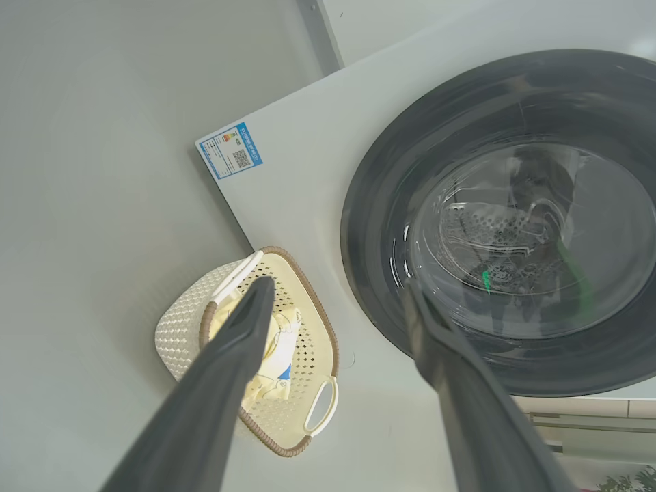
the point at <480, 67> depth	33 centimeters
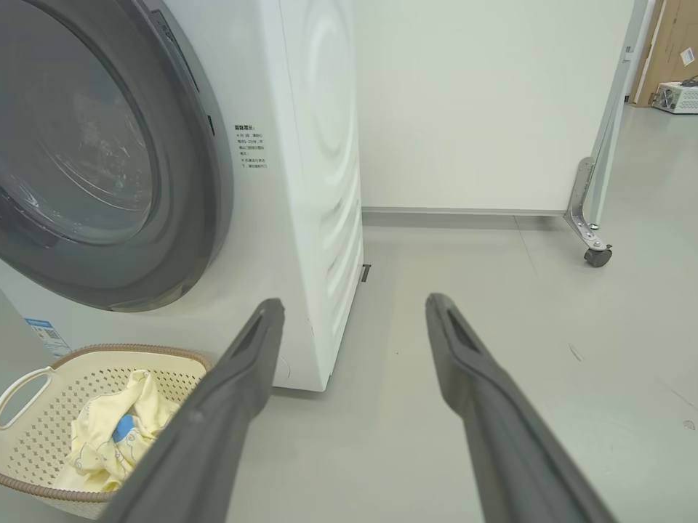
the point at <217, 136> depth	37 centimeters
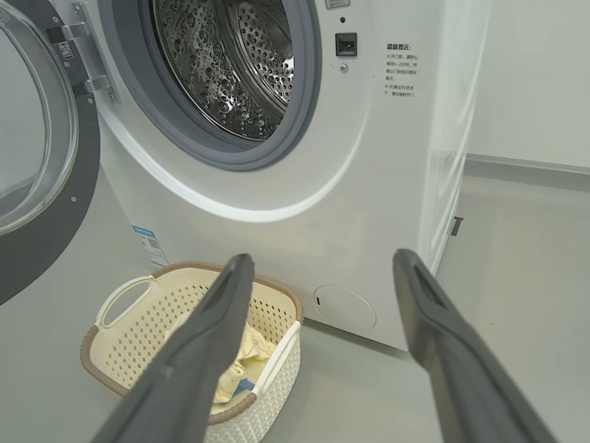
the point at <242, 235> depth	57 centimeters
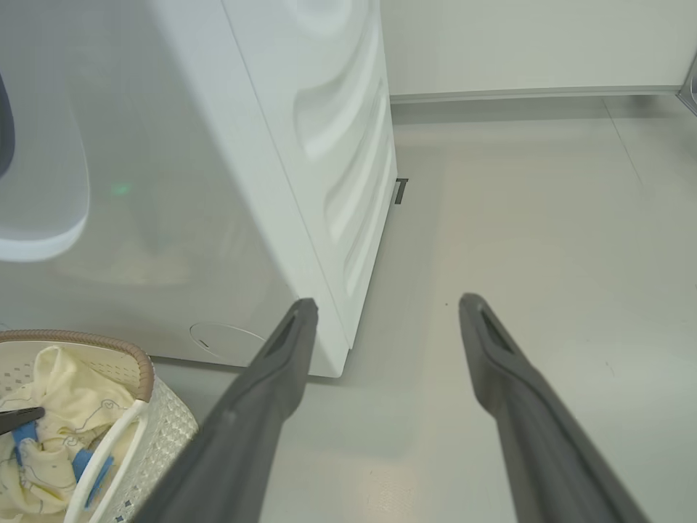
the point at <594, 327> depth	43 centimeters
